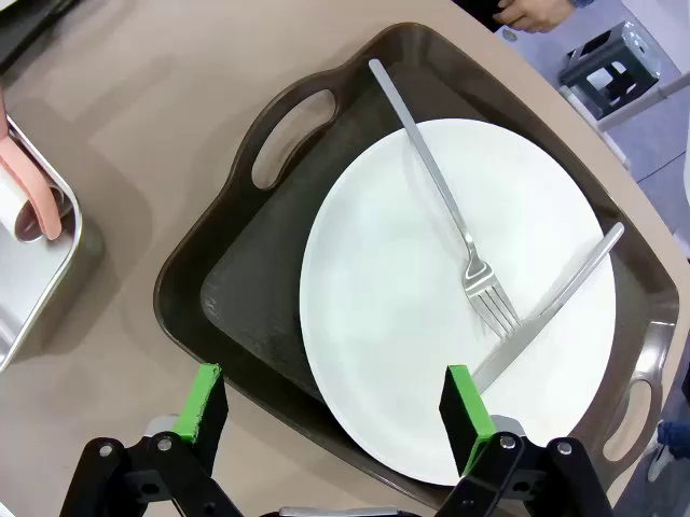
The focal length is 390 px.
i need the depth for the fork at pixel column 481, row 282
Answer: 278 millimetres
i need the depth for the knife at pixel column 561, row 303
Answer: 284 millimetres
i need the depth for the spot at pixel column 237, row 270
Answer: 244 millimetres
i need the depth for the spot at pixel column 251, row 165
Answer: 249 millimetres
